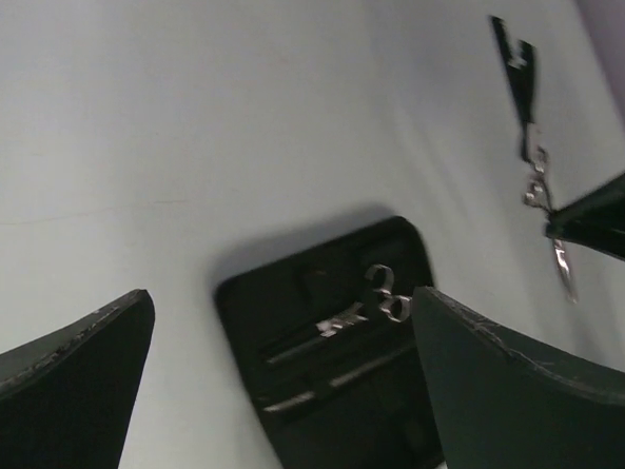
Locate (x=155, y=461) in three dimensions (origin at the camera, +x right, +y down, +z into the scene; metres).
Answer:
(-0.110, 0.159, 0.308)

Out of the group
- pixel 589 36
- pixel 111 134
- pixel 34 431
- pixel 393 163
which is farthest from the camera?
pixel 589 36

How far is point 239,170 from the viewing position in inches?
15.82

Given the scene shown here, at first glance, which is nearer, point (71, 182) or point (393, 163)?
point (71, 182)

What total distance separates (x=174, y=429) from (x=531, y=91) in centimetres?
61.7

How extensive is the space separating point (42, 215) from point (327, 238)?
9.29 inches

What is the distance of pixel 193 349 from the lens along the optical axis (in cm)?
34.1

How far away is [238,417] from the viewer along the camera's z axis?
342 millimetres

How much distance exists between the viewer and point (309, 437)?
13.75 inches

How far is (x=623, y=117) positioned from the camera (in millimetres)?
753

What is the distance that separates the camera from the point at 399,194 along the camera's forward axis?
481 millimetres

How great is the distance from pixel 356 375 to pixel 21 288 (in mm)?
267

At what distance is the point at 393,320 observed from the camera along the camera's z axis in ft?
1.380

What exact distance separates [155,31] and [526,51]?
52.4 centimetres

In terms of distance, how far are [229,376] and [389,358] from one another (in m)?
0.146

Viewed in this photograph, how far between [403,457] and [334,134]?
30.2 centimetres

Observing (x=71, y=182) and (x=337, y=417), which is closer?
(x=71, y=182)

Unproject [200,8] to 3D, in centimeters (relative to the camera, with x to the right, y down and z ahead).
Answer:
(-10.8, -21.6, 43.0)

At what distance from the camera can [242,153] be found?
1.338ft

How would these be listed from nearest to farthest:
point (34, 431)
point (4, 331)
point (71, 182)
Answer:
point (34, 431)
point (4, 331)
point (71, 182)

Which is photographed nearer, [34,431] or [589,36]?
[34,431]

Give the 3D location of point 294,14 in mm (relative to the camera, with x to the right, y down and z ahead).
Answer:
(-20, -234, 483)

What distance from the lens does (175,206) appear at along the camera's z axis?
1.198 feet
